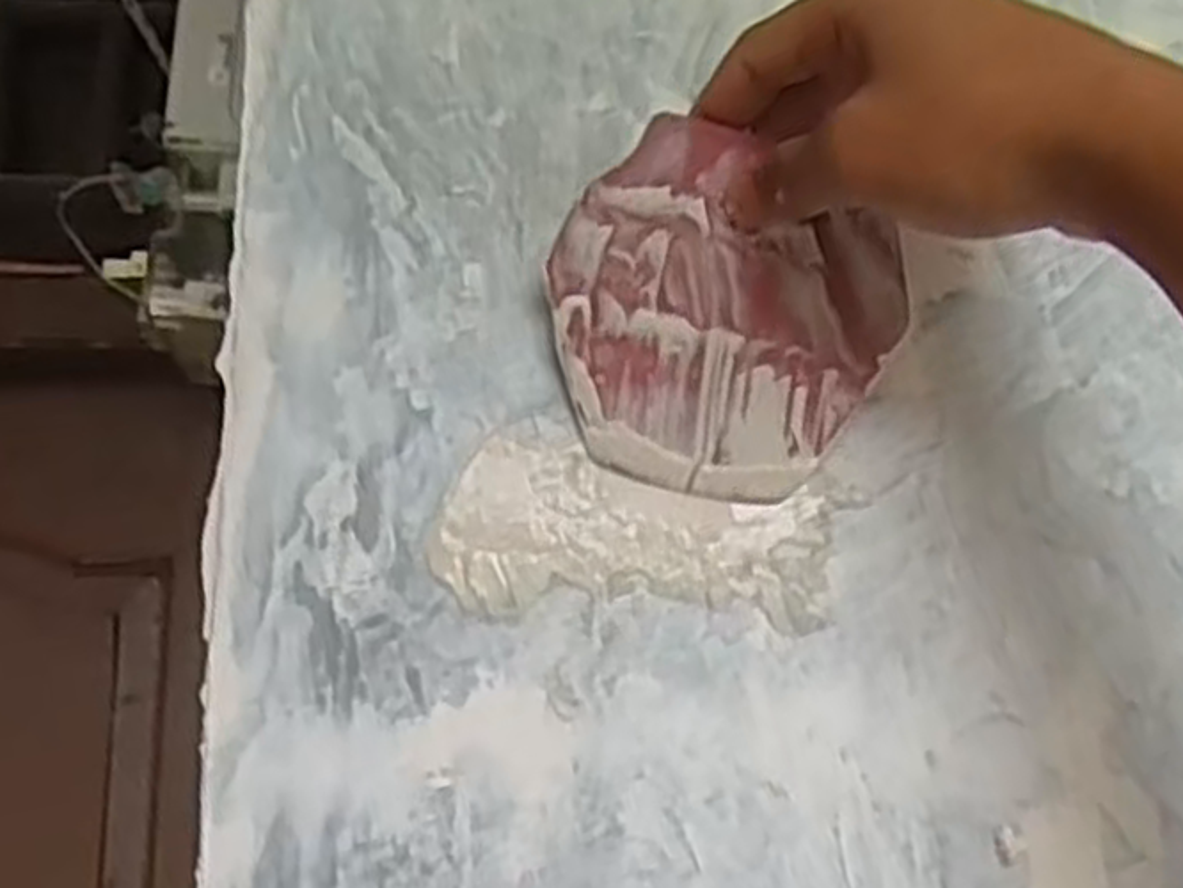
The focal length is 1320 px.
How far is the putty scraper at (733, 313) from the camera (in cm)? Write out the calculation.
Opposite edges: (751, 141), (579, 429)
Actual size ≈ 9.6 cm
Apparent size = sqrt((751 - 579)^2 + (429 - 141)^2) = 335 px
Distance from the camera = focal length * actual size / apparent size = 1320 * 9.6 / 335 = 37.8 cm
